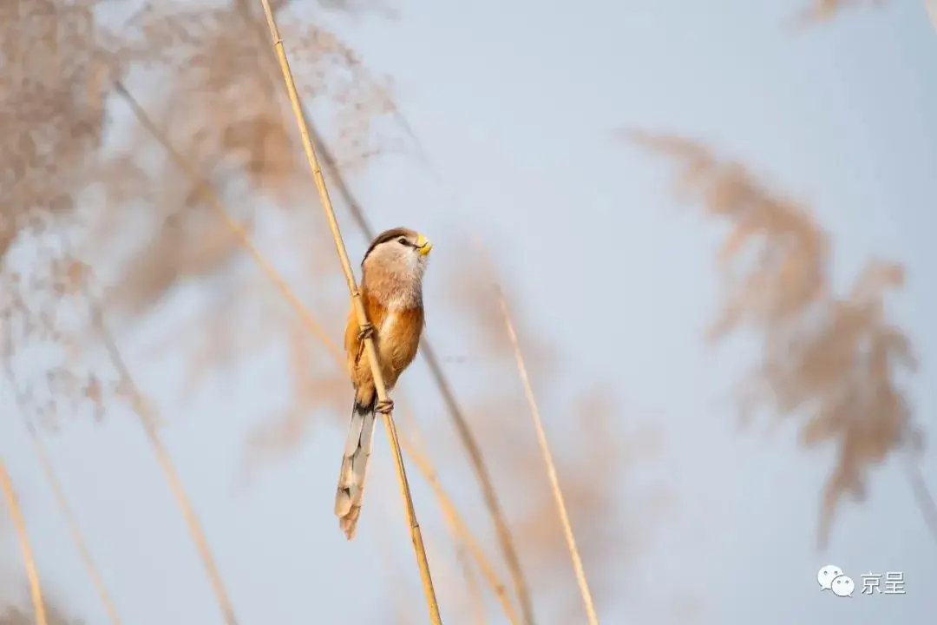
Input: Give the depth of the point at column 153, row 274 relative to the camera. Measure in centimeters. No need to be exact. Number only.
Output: 89
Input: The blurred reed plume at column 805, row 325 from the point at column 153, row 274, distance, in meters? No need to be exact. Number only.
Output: 0.43
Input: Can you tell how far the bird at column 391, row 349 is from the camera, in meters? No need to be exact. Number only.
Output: 0.74
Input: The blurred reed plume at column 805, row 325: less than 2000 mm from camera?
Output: Yep.
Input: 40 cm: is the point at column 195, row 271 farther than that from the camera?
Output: Yep.
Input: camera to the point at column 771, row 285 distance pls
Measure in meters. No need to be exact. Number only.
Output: 0.90
